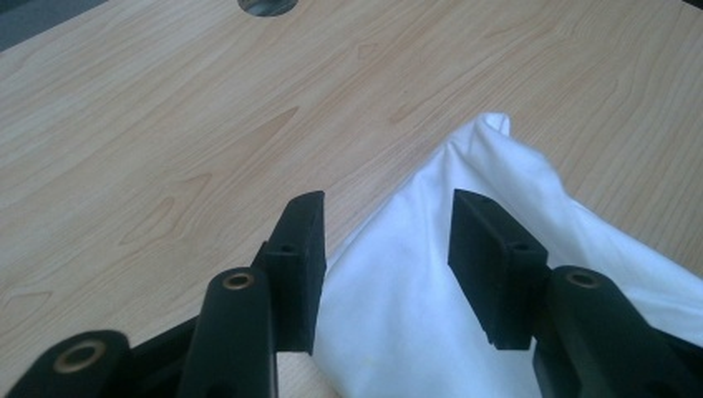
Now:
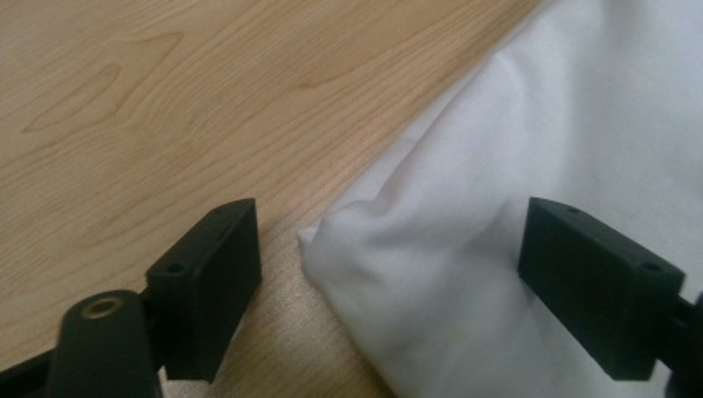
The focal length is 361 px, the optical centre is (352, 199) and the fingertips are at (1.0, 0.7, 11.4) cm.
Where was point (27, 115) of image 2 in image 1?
[120, 233]
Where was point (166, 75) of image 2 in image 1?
[202, 203]
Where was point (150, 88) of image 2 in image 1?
[193, 212]
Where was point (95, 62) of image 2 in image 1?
[158, 196]
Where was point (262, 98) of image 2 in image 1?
[261, 217]
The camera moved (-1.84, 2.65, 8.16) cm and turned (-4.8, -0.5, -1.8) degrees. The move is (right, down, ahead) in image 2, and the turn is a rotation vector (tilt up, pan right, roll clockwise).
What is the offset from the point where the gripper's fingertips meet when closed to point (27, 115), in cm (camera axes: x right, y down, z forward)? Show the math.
In image 1: (120, 233)
Lens distortion: small
Without the rotation = (120, 233) rotated by (4.8, 0.5, 1.8) degrees = (125, 195)
Shift in x = 125 - 27 = 98 px
Pixels from centre = 125 - 352 = -227 px
Depth = (focal length × move right - pixels from centre × move ahead) / shift = (361 × (-1.84) - (-227) × 8.16) / 98 = (-664.24 - (-1852.32)) / 98 = 1188.08 / 98 = 12.1 cm
Right of the camera = (x - centre x) × depth / focal length = (27 - 352) × 12.1 / 361 = -10.9 cm
Down from the camera = (y - centre y) × depth / focal length = (115 - 199) × 12.1 / 361 = -2.8 cm
Offset = (right, down, depth) - fingertips = (-10.9, -2.8, 12.1) - (1.0, 0.7, 11.4) = (-11.9, -3.5, 0.7) cm
Would closing now pinch that exact spot? no
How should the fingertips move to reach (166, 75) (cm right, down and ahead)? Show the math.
In image 1: (202, 203)
Lens distortion: small
Without the rotation = (202, 203) rotated by (4.8, 0.5, 1.8) degrees = (206, 168)
Shift in y = 168 - 75 = 93 px
Pixels from centre = 168 - 199 = -31 px
Depth = (focal length × move down - pixels from centre × move ahead) / shift = (361 × 2.65 - (-31) × 8.16) / 93 = (956.65 - (-252.96)) / 93 = 1209.61 / 93 = 13.0 cm
Right of the camera = (x - centre x) × depth / focal length = (166 - 352) × 13.0 / 361 = -6.7 cm
Down from the camera = (y - centre y) × depth / focal length = (75 - 199) × 13.0 / 361 = -4.5 cm
Offset = (right, down, depth) - fingertips = (-6.7, -4.5, 13.0) - (1.0, 0.7, 11.4) = (-7.7, -5.2, 1.6) cm
Would closing now pinch that exact spot? no
